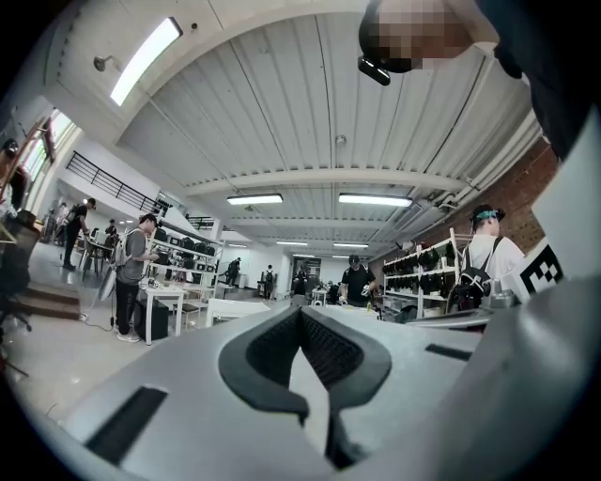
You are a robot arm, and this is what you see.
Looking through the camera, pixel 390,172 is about 1.86m away.
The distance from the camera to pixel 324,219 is 4.01m.
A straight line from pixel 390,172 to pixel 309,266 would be 4.23m long.
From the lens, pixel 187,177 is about 2.40m away.
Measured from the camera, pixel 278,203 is 3.36m away.
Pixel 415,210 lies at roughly 2.44m from the camera.
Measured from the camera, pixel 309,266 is 5.38m away.
